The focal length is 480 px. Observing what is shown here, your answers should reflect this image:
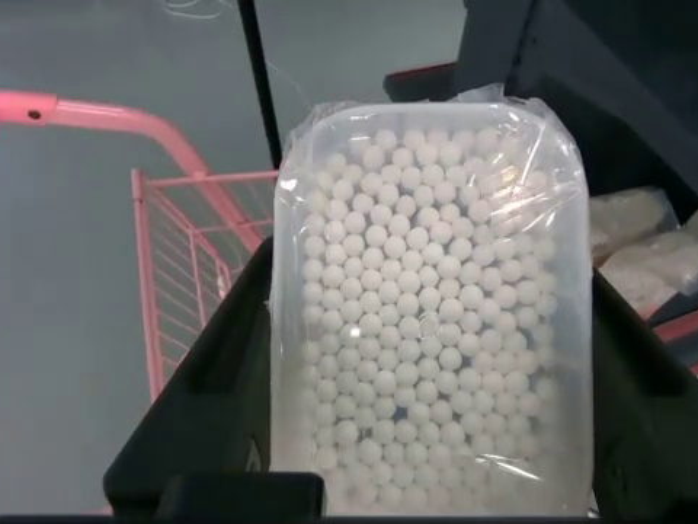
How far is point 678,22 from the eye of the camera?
0.493 metres

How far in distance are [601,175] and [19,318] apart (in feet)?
4.648

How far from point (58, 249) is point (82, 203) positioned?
16.1 cm

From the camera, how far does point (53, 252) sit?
138.7cm

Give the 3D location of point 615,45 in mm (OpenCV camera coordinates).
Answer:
(270, -219, 466)

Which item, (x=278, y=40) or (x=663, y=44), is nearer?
(x=663, y=44)

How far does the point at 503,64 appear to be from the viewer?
0.623 meters

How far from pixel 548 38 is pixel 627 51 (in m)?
0.102

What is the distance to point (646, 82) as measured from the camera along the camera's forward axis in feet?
1.423

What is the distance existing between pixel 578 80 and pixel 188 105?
1.545 m

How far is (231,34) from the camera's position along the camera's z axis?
1987 millimetres

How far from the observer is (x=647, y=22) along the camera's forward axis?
492 millimetres

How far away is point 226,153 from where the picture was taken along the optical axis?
164.8 cm

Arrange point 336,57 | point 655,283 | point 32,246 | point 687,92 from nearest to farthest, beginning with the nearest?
point 687,92 → point 655,283 → point 32,246 → point 336,57

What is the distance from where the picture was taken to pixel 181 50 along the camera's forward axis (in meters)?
1.924

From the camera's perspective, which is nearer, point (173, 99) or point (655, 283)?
point (655, 283)

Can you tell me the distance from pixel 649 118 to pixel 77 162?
159.6 centimetres

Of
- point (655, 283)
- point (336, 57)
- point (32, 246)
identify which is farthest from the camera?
point (336, 57)

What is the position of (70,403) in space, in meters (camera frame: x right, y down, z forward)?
(-0.685, 0.350, 1.202)

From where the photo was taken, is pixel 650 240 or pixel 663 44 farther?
pixel 650 240

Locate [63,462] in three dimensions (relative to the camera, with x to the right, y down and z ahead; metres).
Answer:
(-0.666, 0.467, 1.137)

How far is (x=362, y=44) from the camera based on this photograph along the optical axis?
1985mm

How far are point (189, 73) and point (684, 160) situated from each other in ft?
5.964
